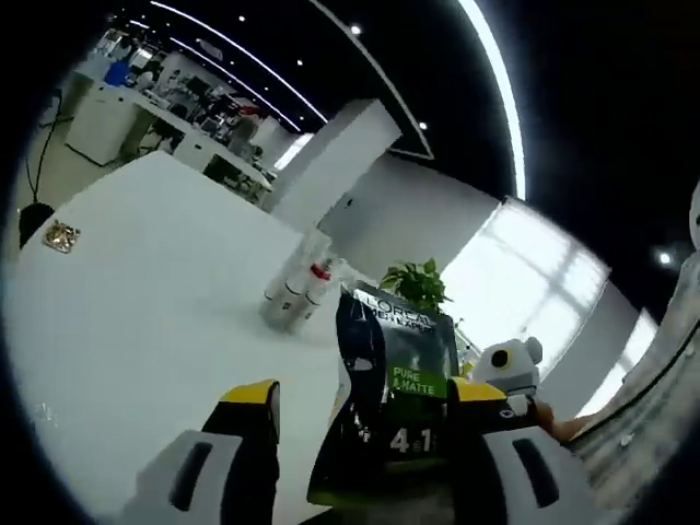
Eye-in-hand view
Which is nearest the camera out of the spot at 375,186 and the potted plant?
potted plant
Depth reading at the spot at 515,279 in m? Digits only.
2.13
